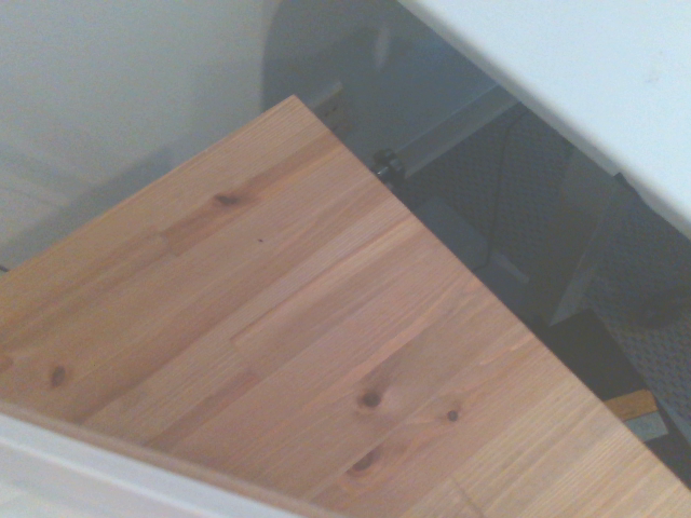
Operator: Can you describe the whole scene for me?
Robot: A light brown wooden tabletop with dark knots fills much of the view, with nothing sitting on it. A pale wall is behind it at the upper left, and a smooth white surface cuts across the upper right. In the shadowy gap between the two surfaces there is a dark patterned floor, a cable and a dark object with an orange patch.
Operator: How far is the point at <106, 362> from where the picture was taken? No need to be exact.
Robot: ~52cm
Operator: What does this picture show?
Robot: It shows the corner of a bare wooden surface seen from above, with a white surface nearby and a dim floor area visible in the gap between them.
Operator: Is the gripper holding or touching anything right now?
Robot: No gripper fingers can be made out in this view, and nothing appears to be held.
